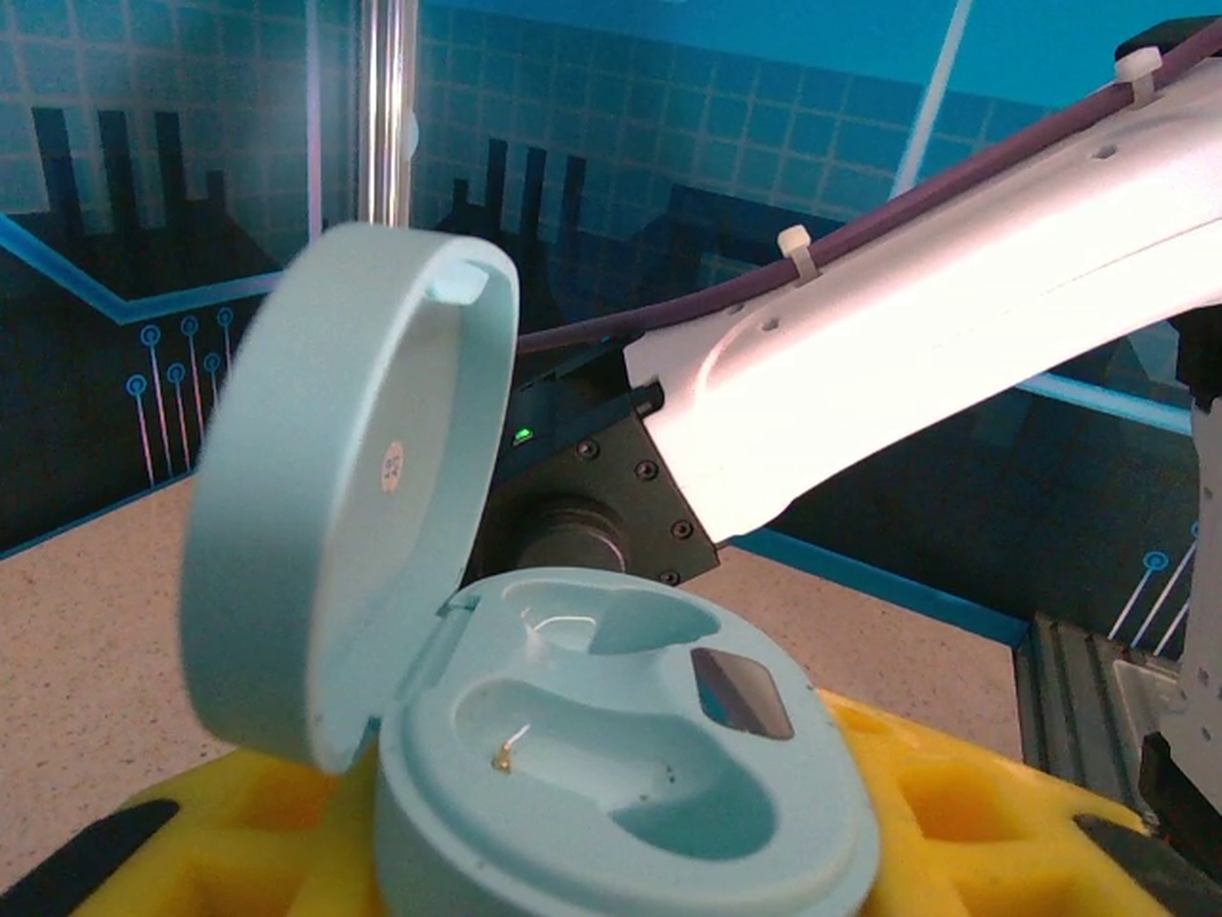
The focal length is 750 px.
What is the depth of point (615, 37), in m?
0.641
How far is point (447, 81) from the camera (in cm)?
71.7
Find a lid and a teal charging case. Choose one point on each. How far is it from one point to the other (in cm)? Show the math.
Lid: pixel (354, 434), depth ≈ 5.6 cm
Teal charging case: pixel (600, 746), depth ≈ 7.0 cm
Difference across the image ≈ 3.4 cm
Depth difference = 7.0 - 5.6 = 1.4 cm
Straight-line distance = √(difference across the image² + depth difference²) = √(3.4² + 1.4²) = 3.7 cm
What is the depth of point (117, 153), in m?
0.538
